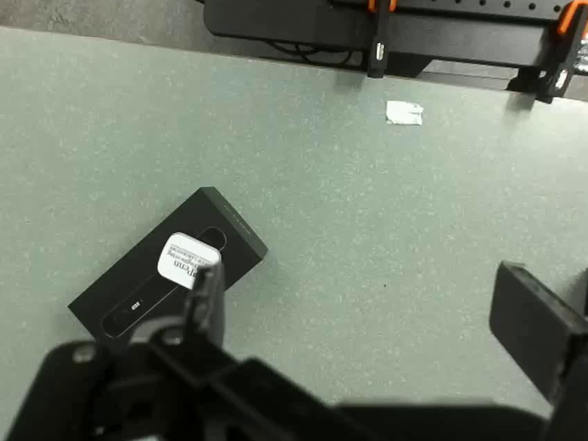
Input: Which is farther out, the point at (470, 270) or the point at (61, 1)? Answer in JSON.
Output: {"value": "point at (61, 1)"}
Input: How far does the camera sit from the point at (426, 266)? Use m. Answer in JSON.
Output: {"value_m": 0.606}
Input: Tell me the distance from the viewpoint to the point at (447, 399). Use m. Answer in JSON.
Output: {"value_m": 0.616}
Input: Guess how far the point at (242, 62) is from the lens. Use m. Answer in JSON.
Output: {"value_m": 0.599}
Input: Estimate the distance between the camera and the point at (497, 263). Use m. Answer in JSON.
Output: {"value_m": 0.601}
